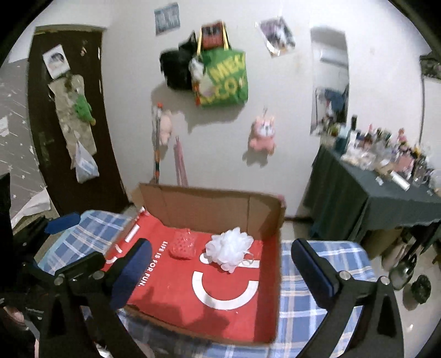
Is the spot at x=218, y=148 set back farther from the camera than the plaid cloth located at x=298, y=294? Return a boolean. True
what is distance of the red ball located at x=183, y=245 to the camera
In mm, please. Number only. 342
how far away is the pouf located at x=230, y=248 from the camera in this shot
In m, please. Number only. 0.321
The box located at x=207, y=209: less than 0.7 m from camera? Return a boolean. True
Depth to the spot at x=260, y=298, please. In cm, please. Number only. 27.1
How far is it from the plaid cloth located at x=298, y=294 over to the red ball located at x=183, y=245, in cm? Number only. 26.3
